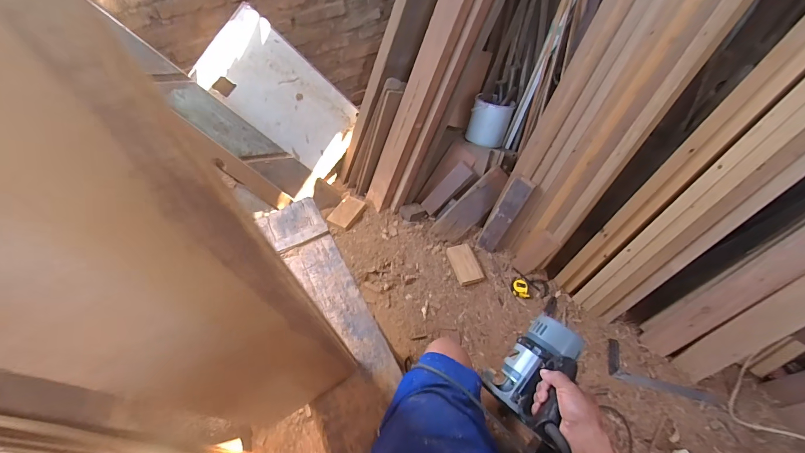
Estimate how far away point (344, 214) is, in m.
1.548
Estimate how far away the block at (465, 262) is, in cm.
144.2
